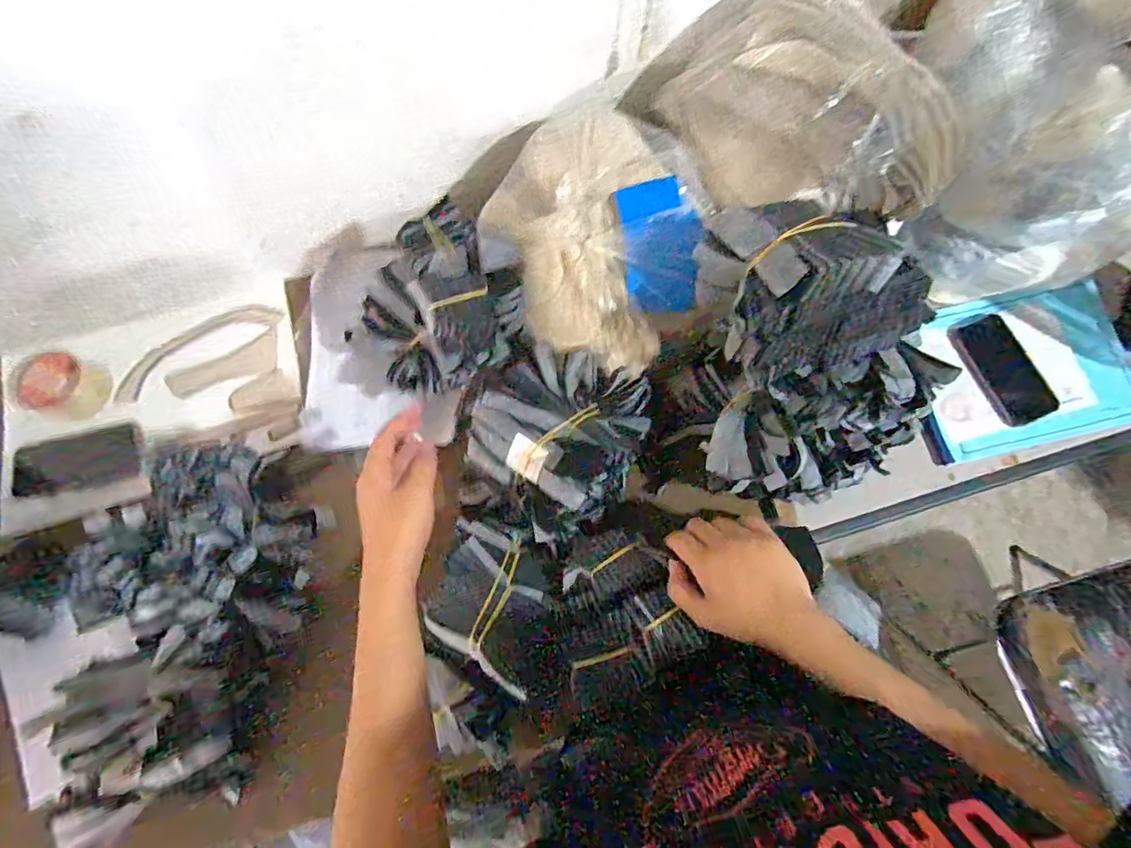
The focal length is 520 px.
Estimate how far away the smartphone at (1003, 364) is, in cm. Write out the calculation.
Edge pixels: (971, 321), (1035, 421)
Physical size across the line of sight: about 15.7 cm
Apparent size = sqrt((1035 - 971)^2 + (421 - 321)^2) = 119 px
Depth = focal length * physical size / apparent size = 520 * 15.7 / 119 = 68.6 cm
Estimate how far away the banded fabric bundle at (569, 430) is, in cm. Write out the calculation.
Edge pixels: (478, 388), (635, 459)
Physical size across the line of sight: about 19.6 cm
Apparent size = sqrt((635 - 478)^2 + (459 - 388)^2) = 172 px
Depth = focal length * physical size / apparent size = 520 * 19.6 / 172 = 59.3 cm
